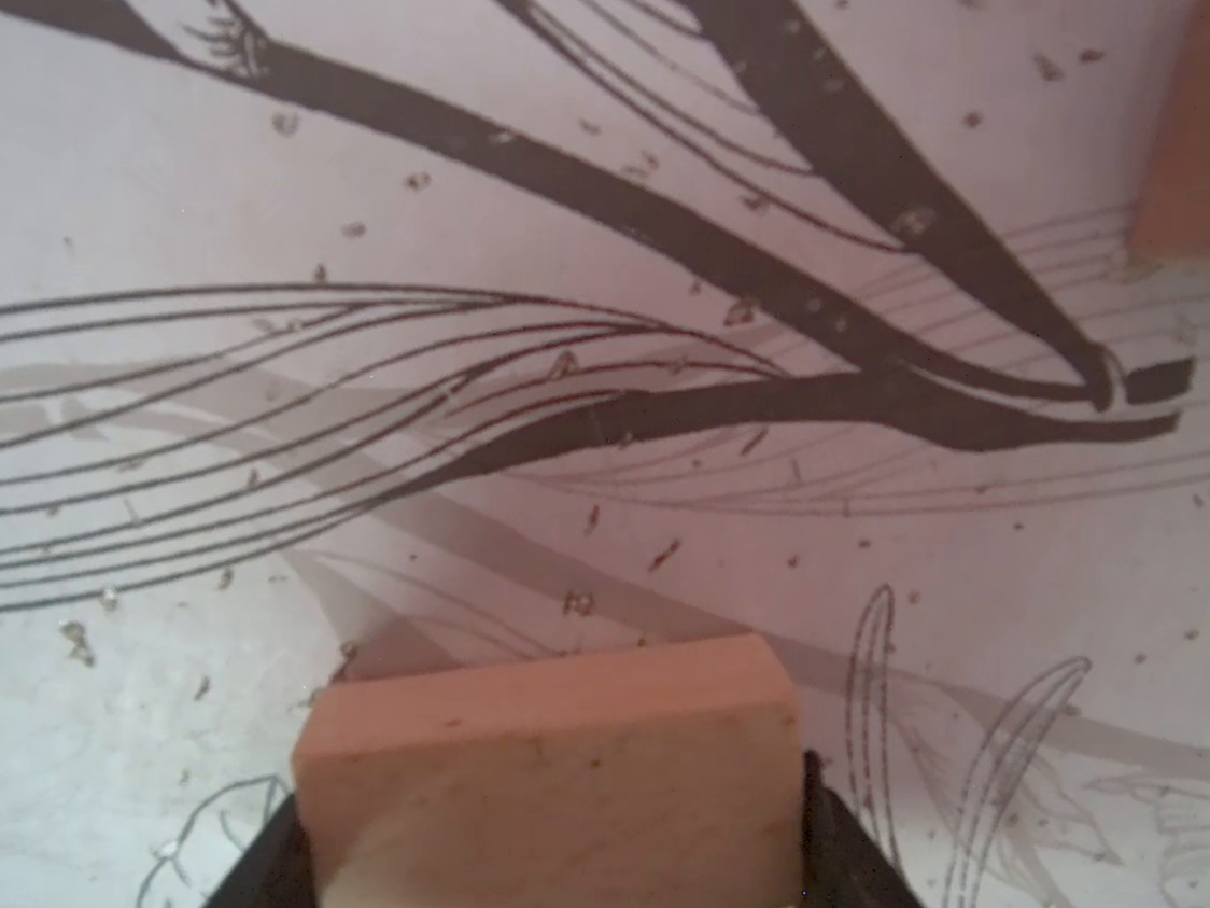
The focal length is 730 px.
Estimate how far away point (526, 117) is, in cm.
8.5
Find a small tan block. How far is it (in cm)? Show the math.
Location: (559, 799)
Edges: (307, 830), (802, 771)
Apparent span = sqrt((802 - 307)**2 + (830 - 771)**2) = 499 px
Real span ~ 5.8 cm
Depth = focal length * real span / apparent span = 730 * 5.8 / 499 = 8.5 cm
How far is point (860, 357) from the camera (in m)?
0.092
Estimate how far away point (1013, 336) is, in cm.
9.3
